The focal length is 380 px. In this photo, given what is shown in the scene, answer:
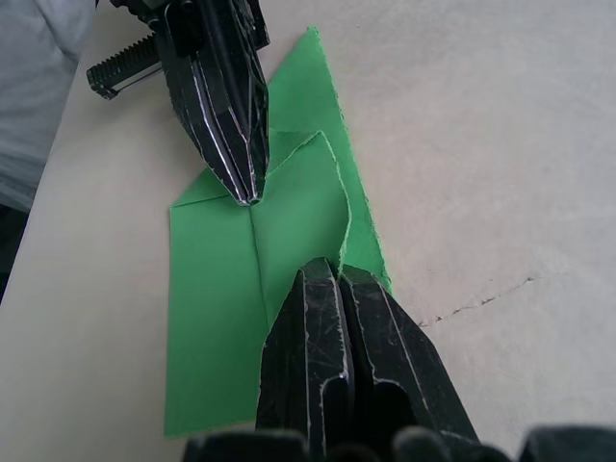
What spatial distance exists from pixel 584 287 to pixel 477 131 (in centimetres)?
5.6

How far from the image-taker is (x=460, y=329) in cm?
9.4

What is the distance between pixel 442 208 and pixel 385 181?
0.020 meters

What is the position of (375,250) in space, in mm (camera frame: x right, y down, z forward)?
(19, 6, 108)

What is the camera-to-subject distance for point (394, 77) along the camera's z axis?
0.140m

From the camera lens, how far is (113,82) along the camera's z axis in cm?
16.1

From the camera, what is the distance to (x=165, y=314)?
122 mm

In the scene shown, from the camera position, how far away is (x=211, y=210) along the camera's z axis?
0.449 feet

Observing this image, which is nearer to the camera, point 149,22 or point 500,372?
point 500,372

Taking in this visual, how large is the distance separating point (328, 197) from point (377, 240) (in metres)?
0.022

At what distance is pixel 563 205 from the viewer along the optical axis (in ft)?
0.328

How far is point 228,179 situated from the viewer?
0.387 ft

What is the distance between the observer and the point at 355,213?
115 mm

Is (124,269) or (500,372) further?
(124,269)

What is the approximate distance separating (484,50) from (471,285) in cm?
8.8

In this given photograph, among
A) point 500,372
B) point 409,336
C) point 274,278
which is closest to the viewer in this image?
point 409,336

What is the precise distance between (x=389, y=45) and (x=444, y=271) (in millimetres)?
98

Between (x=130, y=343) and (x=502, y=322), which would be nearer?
(x=502, y=322)

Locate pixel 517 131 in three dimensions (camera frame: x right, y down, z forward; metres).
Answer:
(0.065, -0.030, 0.115)

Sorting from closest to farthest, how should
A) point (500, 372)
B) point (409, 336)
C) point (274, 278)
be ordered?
point (409, 336), point (500, 372), point (274, 278)

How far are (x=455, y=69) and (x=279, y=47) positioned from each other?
8.0 cm

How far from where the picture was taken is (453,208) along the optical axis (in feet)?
0.359

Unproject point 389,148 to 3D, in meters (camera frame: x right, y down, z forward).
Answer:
(0.027, -0.026, 0.125)
